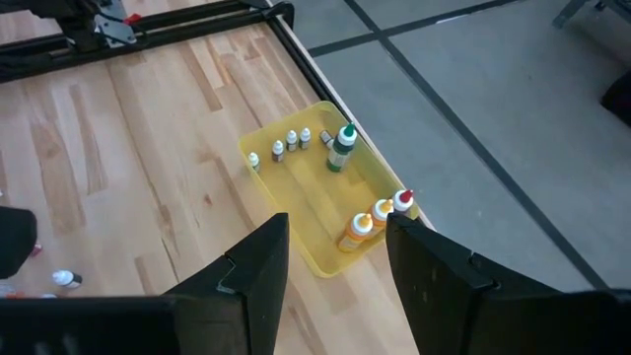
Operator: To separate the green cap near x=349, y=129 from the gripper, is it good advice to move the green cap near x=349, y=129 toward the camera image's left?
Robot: no
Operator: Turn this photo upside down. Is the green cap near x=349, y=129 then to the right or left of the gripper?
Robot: left
